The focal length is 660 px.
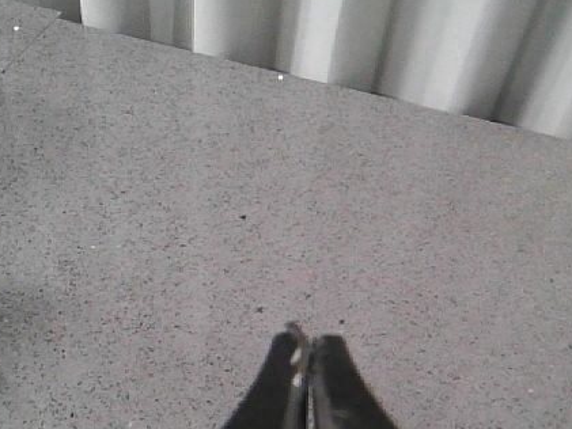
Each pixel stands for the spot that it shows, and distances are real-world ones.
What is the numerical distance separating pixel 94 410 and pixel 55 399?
2.6cm

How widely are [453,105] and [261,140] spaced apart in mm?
214

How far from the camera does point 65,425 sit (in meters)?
0.41

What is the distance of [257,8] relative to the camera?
0.69m

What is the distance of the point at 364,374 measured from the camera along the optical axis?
456 millimetres

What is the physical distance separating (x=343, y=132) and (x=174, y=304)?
0.824ft

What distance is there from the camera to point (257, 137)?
0.62m

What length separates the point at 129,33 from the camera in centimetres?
73.6

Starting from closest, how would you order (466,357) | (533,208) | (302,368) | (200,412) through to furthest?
(302,368) → (200,412) → (466,357) → (533,208)

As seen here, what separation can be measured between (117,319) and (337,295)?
0.16 meters

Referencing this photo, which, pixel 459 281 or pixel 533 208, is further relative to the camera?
pixel 533 208

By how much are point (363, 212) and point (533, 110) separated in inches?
9.79

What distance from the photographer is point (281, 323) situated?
0.48 metres

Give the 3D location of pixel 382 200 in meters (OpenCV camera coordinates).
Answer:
(0.084, -0.012, 0.577)

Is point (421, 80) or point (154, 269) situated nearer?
point (154, 269)

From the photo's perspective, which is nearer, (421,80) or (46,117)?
(46,117)

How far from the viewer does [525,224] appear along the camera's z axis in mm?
573

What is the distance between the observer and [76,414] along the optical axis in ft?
1.37

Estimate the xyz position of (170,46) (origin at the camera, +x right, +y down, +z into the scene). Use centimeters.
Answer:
(-12.2, -17.7, 70.5)

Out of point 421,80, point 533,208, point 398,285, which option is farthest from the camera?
point 421,80

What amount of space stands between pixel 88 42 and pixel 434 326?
0.45 metres

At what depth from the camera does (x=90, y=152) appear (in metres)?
0.58

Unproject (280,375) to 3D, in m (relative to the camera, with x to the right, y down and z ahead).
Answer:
(-0.001, 0.023, 0.096)
